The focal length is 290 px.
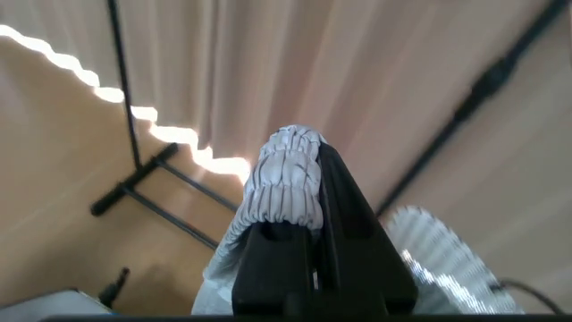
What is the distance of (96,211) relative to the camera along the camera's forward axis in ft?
2.809

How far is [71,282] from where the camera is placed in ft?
2.435

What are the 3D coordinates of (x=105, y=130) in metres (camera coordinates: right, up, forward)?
(-0.638, 0.111, 1.033)

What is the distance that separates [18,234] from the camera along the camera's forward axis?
0.780m

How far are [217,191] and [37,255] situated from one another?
50.6 centimetres

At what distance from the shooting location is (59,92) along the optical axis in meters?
1.090

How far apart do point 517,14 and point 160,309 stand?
103.7cm

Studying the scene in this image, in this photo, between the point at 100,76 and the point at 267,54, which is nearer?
the point at 267,54

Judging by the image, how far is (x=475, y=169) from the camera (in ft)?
2.597

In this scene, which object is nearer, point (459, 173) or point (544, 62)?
point (544, 62)

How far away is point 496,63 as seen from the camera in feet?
1.962

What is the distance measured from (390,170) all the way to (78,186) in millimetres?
960

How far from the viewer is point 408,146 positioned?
814mm

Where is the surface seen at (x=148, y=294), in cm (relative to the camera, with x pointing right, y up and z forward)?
(-36.0, -35.4, 77.0)

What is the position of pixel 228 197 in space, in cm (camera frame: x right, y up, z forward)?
(-18.9, -12.1, 99.0)

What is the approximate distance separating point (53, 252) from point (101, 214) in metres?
0.145

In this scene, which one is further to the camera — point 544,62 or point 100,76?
point 100,76

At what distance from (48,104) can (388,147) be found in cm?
118.1

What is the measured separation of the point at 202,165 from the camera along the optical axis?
1.042 metres

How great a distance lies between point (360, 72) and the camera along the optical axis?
0.715 metres

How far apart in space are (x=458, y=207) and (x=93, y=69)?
1.334 metres
